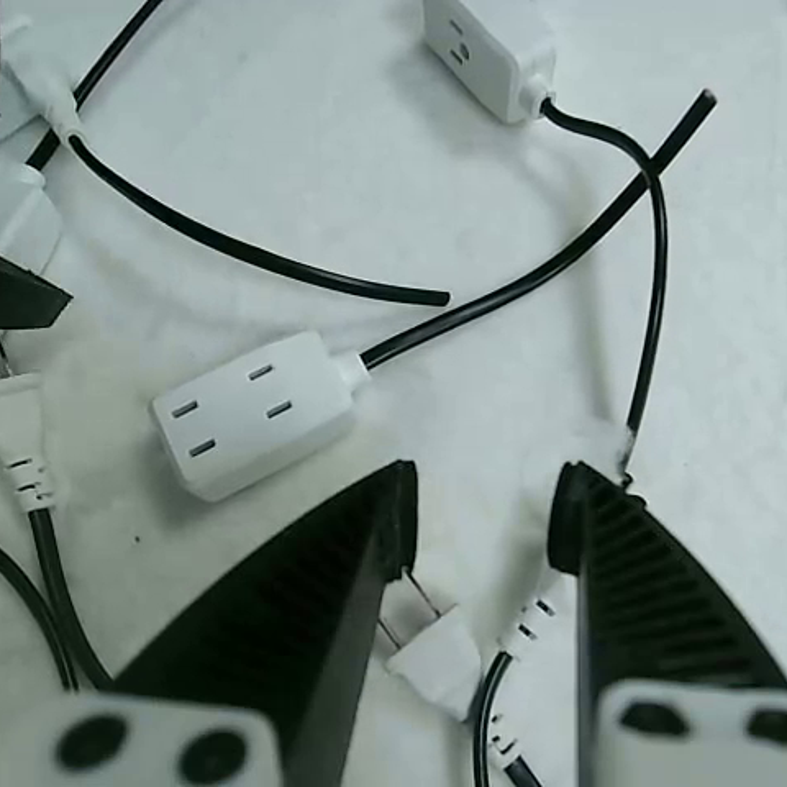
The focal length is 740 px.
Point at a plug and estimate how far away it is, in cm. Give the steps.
Location: (435, 661)
Edge pixels: (410, 684), (461, 610)
Span in pixels = √((461 - 410)² + (684 - 610)²) = 90 px
Actual span ≈ 2.1 cm
Depth = focal length · actual span / span in pixels = 740 · 2.1 / 90 = 17.3 cm
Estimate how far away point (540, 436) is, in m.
0.209
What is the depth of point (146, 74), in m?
0.252
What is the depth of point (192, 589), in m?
0.198
